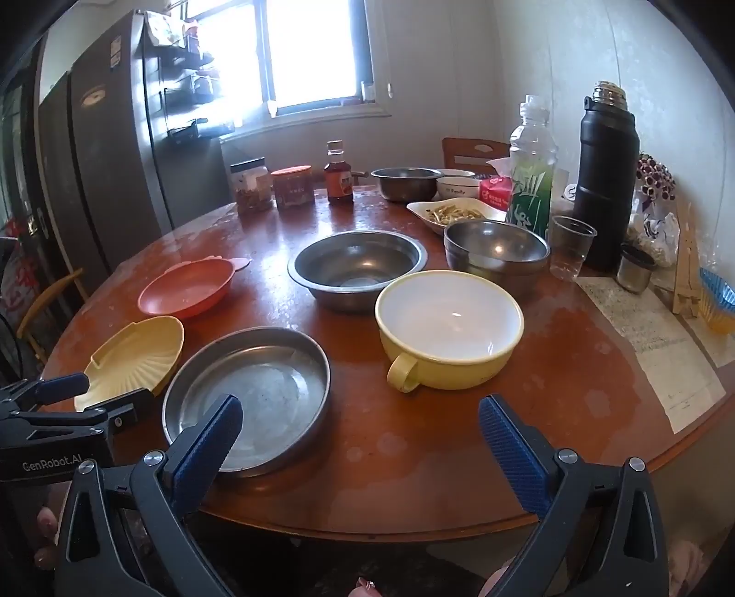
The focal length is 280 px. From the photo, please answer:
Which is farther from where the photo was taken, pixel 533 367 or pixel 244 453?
pixel 533 367

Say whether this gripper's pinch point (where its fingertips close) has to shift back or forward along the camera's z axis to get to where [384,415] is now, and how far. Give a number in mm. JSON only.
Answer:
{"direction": "forward", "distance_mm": 59}

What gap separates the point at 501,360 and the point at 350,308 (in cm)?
15.0

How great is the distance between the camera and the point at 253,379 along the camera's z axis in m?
0.219

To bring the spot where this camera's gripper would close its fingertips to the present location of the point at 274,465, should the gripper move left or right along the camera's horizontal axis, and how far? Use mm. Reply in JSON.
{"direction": "left", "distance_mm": 54}

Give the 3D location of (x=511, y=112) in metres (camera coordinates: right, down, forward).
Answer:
(0.753, -1.024, 1.021)

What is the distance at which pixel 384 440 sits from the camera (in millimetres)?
173

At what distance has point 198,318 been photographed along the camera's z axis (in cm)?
29.9

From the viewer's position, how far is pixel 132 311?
1.085 feet

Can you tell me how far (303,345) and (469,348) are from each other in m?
0.138

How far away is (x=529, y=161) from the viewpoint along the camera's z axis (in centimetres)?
26.8

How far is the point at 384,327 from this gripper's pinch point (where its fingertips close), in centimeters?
6.7

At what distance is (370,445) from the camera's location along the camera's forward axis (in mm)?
171

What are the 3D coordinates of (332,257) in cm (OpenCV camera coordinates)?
(-3.7, -6.9, 34.2)

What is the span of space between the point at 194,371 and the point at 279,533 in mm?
155

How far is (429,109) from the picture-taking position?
1.141m

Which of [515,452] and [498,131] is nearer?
[515,452]

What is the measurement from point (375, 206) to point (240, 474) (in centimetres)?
56.4

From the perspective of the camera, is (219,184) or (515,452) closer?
(515,452)

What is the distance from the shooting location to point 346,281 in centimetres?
33.6

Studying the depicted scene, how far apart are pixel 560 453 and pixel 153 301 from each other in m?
0.439

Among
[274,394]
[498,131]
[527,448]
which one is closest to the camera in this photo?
[527,448]

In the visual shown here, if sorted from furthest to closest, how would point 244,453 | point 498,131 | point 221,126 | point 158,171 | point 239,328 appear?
point 498,131
point 221,126
point 158,171
point 239,328
point 244,453

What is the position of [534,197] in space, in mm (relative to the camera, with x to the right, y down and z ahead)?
(218, -148, 289)

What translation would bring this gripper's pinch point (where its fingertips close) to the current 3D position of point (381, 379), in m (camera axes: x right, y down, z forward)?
(0.013, 0.014, 0.086)

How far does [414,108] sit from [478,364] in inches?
57.79

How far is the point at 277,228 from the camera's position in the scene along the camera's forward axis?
52.9cm
